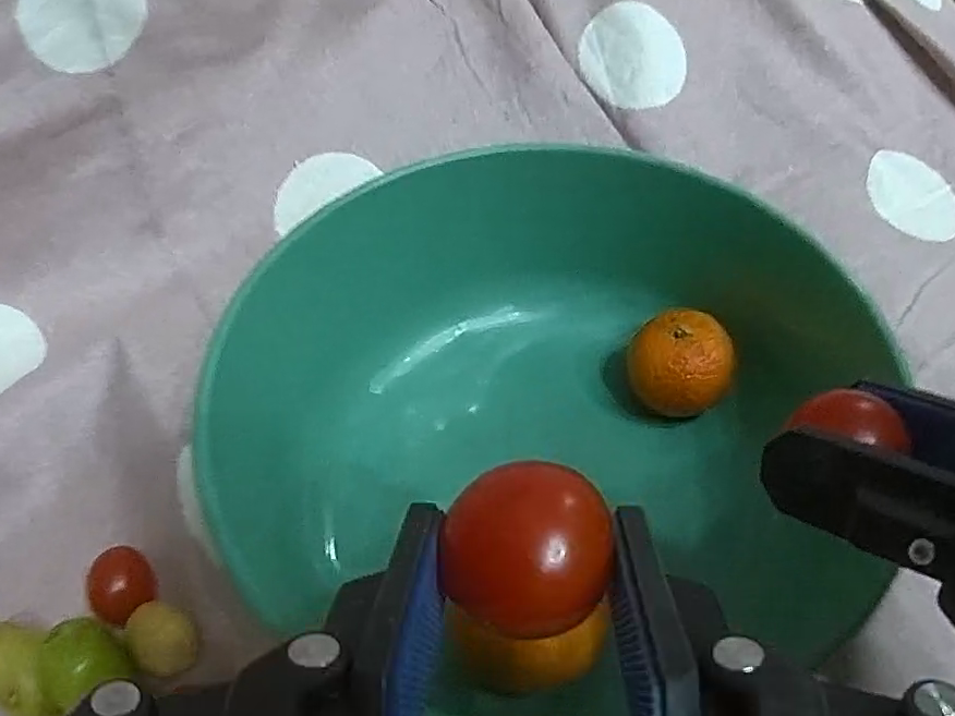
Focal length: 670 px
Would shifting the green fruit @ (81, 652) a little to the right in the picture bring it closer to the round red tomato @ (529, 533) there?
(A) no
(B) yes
B
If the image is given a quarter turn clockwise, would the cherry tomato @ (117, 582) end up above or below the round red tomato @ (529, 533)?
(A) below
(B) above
B
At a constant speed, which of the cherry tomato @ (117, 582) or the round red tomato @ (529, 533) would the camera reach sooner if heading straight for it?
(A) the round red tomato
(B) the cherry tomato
A
